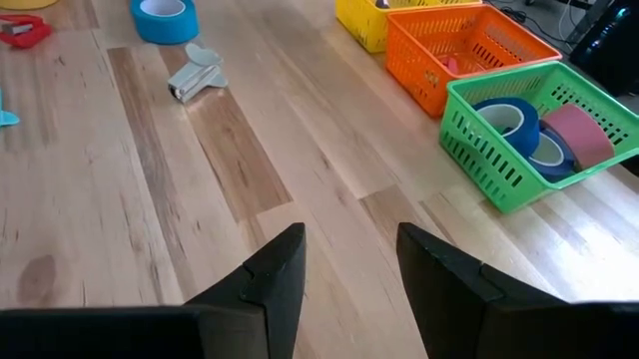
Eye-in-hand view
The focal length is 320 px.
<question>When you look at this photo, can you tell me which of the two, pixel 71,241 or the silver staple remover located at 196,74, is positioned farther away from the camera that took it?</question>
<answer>silver staple remover located at 196,74</answer>
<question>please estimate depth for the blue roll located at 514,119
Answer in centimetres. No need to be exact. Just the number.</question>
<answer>27</answer>
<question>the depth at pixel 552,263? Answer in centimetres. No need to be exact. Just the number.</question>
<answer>24</answer>
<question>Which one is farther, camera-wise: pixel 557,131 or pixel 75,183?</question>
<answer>pixel 557,131</answer>
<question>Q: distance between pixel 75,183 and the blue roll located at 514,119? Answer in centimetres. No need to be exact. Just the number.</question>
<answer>34</answer>
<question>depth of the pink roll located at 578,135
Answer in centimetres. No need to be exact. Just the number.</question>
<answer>26</answer>
